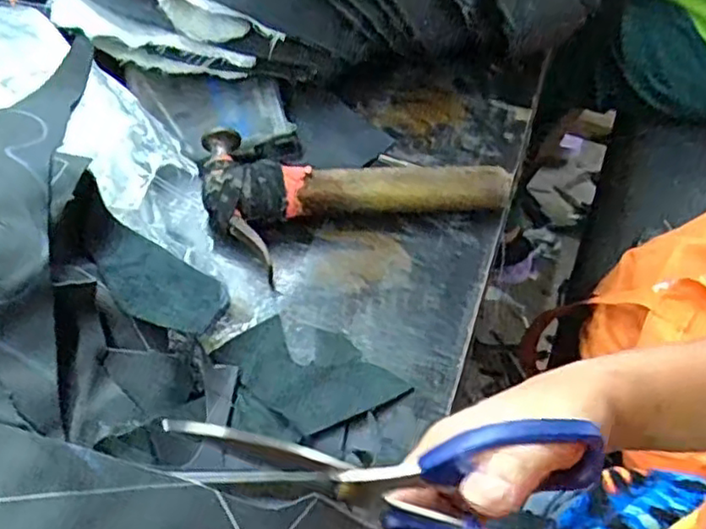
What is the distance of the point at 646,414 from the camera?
339 mm

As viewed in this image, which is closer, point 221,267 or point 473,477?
point 473,477

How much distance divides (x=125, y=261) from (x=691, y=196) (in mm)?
770

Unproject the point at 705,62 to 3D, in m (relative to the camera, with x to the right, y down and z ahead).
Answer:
(0.522, -0.301, 1.033)

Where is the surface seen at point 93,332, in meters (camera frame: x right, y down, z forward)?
(-0.148, 0.039, 0.373)

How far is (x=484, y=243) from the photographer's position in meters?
0.492

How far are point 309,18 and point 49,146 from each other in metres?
0.234

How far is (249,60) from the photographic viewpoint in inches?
20.85

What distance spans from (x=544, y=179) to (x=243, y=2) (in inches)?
42.75

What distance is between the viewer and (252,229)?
1.496 ft

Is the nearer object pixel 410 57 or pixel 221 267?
pixel 221 267

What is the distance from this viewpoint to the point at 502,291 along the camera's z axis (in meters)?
1.320

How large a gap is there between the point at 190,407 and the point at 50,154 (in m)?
0.167

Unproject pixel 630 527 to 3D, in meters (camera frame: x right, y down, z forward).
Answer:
(0.163, 0.155, 0.406)

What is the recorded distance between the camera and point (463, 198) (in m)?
0.490

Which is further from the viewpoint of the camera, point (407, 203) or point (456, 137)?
point (456, 137)

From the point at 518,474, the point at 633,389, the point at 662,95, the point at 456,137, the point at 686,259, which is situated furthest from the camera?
the point at 662,95

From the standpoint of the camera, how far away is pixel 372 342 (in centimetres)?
43.9

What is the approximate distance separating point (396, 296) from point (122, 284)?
0.603ft

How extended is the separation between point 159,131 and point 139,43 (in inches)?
4.21

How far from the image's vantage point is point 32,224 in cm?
35.1

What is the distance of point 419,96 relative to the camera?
58.1 centimetres

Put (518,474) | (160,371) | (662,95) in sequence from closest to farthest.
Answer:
(518,474), (160,371), (662,95)
